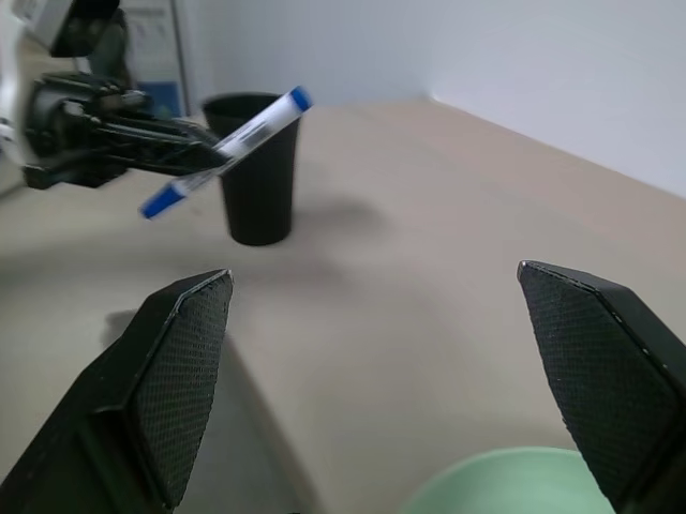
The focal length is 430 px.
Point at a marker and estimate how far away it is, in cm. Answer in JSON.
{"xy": [292, 106], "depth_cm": 27.2}
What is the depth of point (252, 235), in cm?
37.1
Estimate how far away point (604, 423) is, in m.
0.070
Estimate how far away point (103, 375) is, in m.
0.062
